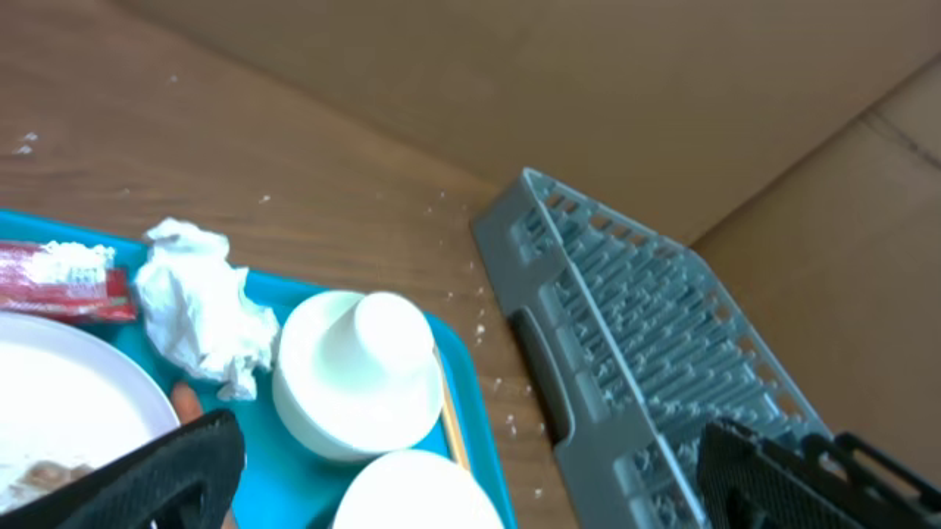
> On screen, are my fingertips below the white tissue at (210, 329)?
Yes.
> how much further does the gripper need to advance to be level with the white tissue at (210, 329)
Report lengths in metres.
About 0.156 metres, forward only.
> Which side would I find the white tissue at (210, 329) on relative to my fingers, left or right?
Easy: left.
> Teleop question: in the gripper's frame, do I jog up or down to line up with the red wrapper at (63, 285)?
In the end effector's frame, pointing straight at the red wrapper at (63, 285) requires the gripper to move down.
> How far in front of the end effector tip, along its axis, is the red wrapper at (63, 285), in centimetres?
16.1 centimetres from the fingertips.
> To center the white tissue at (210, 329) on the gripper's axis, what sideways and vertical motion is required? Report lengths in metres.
It's 0.149 metres to the left and 0.080 metres down.
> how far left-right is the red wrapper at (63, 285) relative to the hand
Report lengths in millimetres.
Best guess: 229 millimetres to the left.
